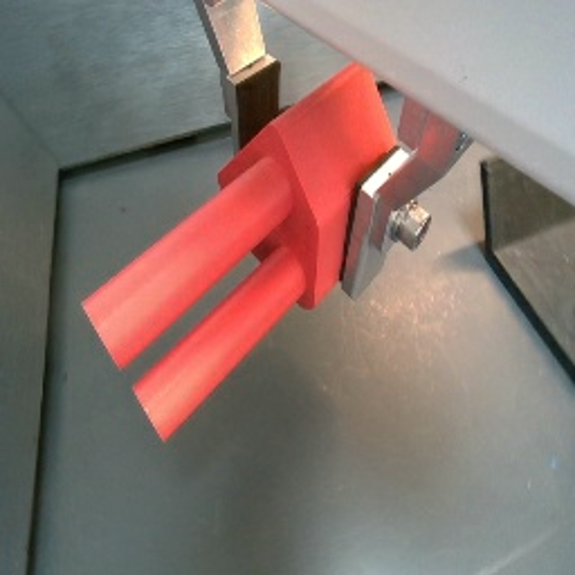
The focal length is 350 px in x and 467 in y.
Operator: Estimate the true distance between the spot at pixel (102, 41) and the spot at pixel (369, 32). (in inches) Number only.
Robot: 9.7
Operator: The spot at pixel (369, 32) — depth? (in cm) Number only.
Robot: 6.8
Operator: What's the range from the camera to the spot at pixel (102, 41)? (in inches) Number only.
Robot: 9.6
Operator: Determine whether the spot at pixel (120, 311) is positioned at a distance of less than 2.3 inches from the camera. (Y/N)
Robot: N
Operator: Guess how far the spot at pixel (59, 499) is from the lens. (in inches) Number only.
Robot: 5.9
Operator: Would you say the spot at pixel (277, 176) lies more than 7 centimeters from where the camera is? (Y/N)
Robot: Y
